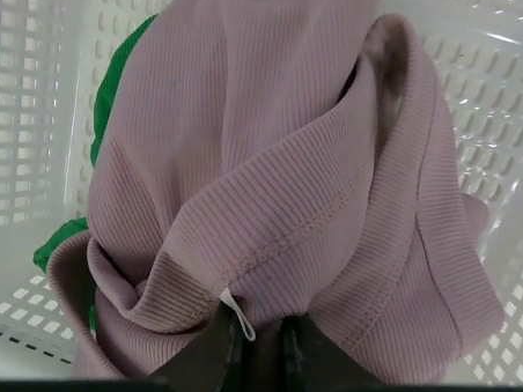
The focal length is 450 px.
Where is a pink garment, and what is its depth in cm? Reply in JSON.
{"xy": [259, 178], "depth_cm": 11.7}
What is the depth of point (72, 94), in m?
0.283
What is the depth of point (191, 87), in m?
0.144
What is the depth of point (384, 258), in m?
0.148
